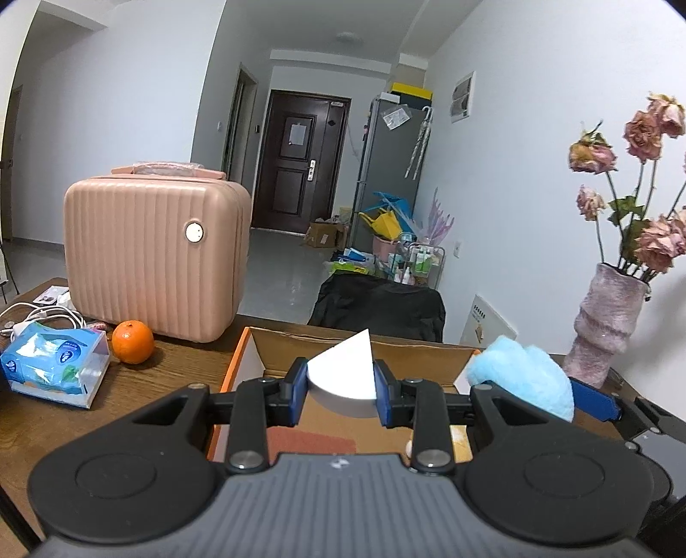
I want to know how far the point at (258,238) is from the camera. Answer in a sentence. In camera coordinates, the point at (258,238) has a depth of 4.2 m.
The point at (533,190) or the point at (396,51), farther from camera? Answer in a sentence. Between the point at (533,190) and the point at (396,51), the greater distance from the camera belongs to the point at (396,51).
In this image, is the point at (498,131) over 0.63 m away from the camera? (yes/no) Yes.
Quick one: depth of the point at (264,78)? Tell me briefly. The point at (264,78) is at a depth of 3.6 m.
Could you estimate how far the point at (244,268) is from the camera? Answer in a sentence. In this image, the depth of the point at (244,268) is roughly 0.5 m.
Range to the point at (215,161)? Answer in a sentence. Looking through the camera, the point at (215,161) is about 2.8 m away.
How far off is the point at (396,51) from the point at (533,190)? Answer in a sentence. A string stretched from the point at (533,190) to the point at (396,51) would measure 3.2 m.
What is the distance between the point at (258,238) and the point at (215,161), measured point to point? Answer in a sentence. Between the point at (258,238) and the point at (215,161), the distance is 1.5 m.
